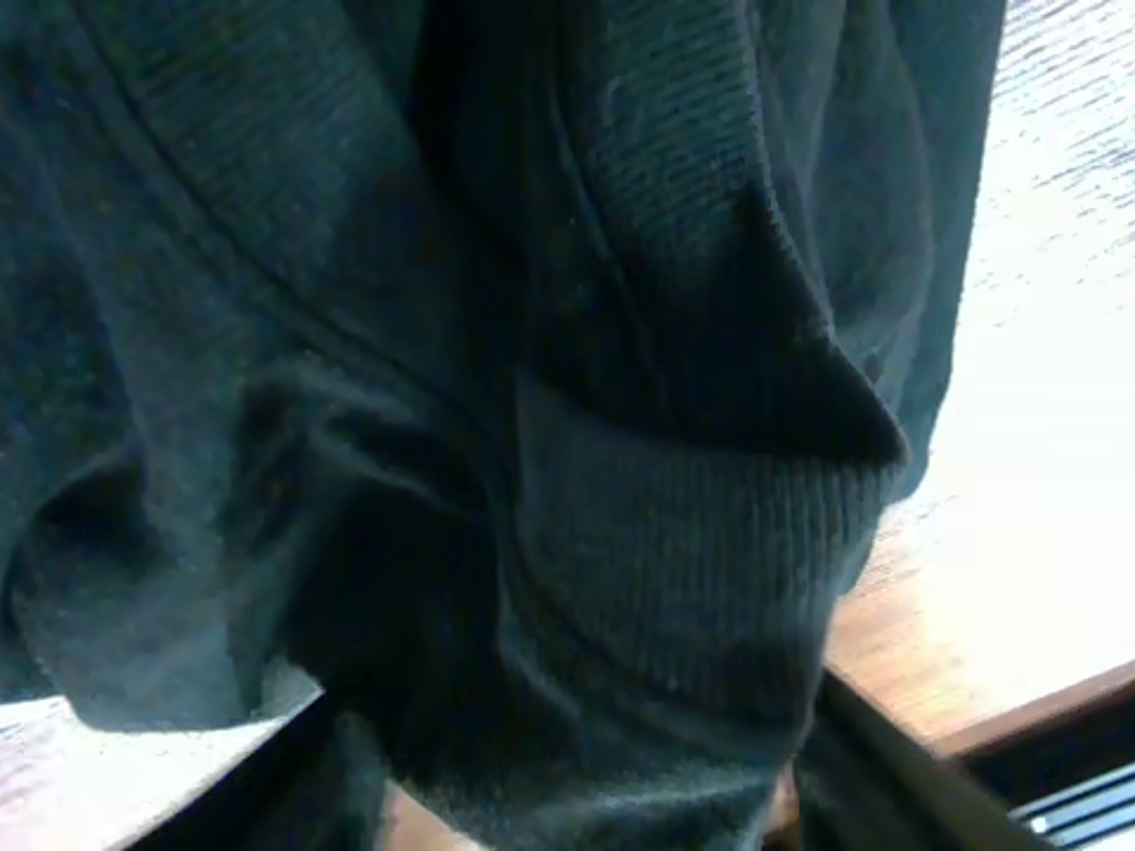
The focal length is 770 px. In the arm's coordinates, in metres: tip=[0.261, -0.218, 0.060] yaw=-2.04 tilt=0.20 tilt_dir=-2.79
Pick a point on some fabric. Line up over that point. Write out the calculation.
Fabric: at (393, 317)
Going straight down, the gripper lands at: (588, 699)
Error right in the picture ≈ -0.022 m
Error up in the picture ≈ 0.036 m
Picture right, in the arm's axes = (cos(yaw), sin(yaw)) = (cos(-2.04), sin(-2.04)) = (-0.452, -0.892)
Picture up, in the arm's axes = (-sin(yaw), cos(yaw)) = (0.892, -0.452)
Move = error right · picture right + error up · picture up = -0.022 · (-0.452, -0.892) + 0.036 · (0.892, -0.452) = (0.042, 0.003) m
New position = tip + move = (0.261, -0.218) + (0.042, 0.003) = (0.303, -0.215) m
Distance to move = √(0.042² + 0.003²) = 0.042 m
Lined up already (within 0.02 m)? 0.042 ≥ 0.02, so no
